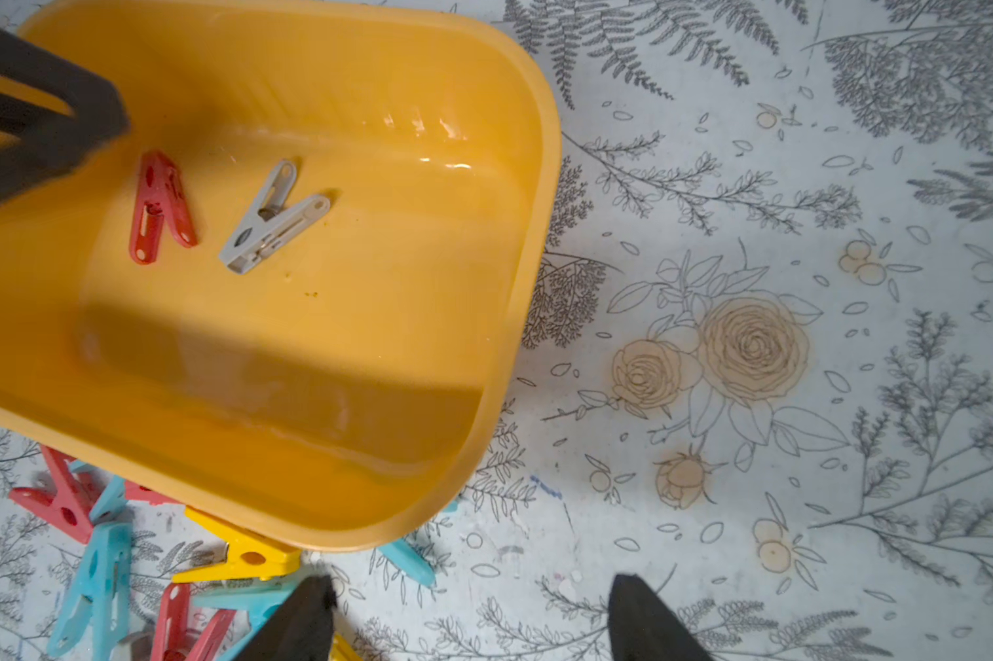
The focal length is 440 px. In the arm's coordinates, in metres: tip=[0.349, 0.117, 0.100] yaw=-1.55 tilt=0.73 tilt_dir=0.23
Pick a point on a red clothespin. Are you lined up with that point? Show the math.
Red clothespin: at (157, 207)
Going straight down, the gripper lands at: (511, 539)
Offset right in the picture: about -0.181 m
Offset up in the picture: about 0.148 m
Picture right, in the arm's axes = (cos(yaw), sin(yaw)) = (cos(-1.55), sin(-1.55)) = (0.021, -1.000)
Picture up, in the arm's axes = (-sin(yaw), cos(yaw)) = (1.000, 0.021)
Move = offset right * picture right + offset up * picture up = -0.181 * (0.021, -1.000) + 0.148 * (1.000, 0.021) = (0.144, 0.184) m
Target = tip + move = (0.349, 0.117) + (0.144, 0.184) = (0.493, 0.301) m
Length of the move = sqrt(0.144^2 + 0.184^2) = 0.234 m
Lined up (within 0.02 m)? 0.234 >= 0.02, so no
